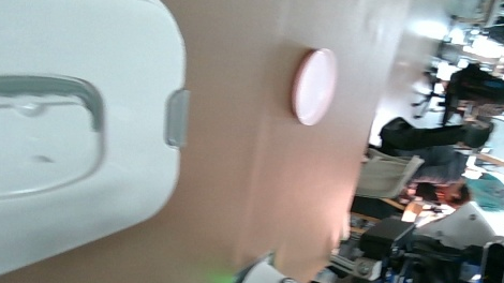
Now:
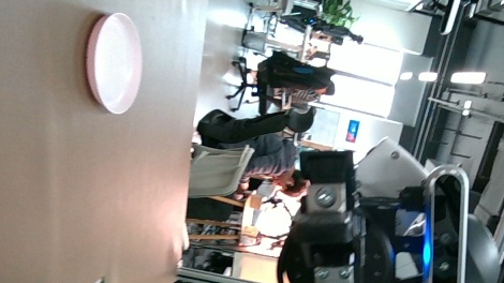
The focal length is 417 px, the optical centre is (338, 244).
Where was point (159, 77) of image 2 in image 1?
[347, 95]
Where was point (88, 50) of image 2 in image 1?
[296, 77]
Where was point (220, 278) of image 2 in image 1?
hidden
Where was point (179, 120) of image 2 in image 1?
[356, 132]
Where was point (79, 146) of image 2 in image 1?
[276, 148]
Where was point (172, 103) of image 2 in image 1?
[354, 116]
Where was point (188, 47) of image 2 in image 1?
[376, 69]
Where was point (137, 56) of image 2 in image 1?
[332, 79]
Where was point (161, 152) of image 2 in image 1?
[337, 156]
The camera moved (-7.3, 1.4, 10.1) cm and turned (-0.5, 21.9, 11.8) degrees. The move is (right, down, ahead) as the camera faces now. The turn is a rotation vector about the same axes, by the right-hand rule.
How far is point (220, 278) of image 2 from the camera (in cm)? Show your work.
Match in image 1: hidden, so can't triangulate
Depth by eye ≈ 151.6 cm
